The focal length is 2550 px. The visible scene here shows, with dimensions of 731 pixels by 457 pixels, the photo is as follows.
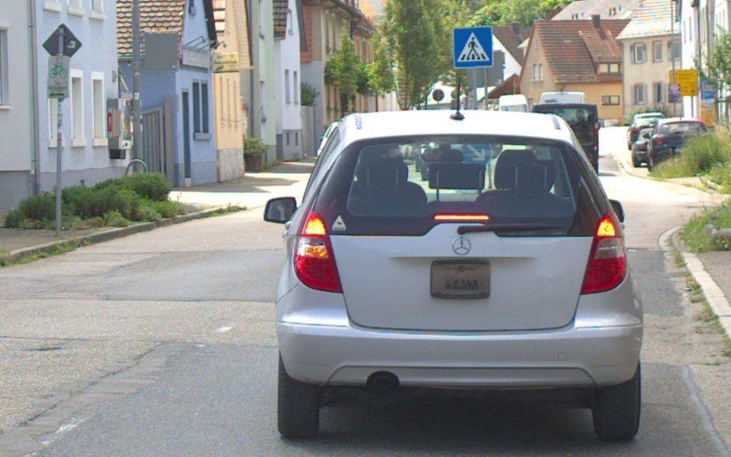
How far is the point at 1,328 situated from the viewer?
1916cm

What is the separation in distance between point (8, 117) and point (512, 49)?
10.4 metres

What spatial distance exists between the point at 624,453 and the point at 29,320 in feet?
28.2

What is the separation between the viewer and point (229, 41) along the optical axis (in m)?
63.4

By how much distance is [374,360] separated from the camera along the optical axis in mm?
11810

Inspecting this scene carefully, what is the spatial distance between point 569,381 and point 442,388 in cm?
58

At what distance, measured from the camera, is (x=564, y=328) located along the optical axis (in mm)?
11832

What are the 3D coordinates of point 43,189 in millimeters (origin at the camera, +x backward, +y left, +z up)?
(-43245, 5492, 660)

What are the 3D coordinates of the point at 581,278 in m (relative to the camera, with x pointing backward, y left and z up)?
(-11.84, -1.00, -0.23)

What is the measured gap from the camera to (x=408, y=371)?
11.8 m

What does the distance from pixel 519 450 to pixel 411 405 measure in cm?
60

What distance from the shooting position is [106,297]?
2248 cm

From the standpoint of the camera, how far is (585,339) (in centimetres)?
1185

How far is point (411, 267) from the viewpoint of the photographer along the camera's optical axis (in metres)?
11.8

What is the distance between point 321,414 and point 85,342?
6.00 meters

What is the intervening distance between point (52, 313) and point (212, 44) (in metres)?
40.4

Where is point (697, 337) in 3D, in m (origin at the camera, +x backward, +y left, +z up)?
(-18.64, -2.41, -0.79)

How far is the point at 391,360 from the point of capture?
11.8m
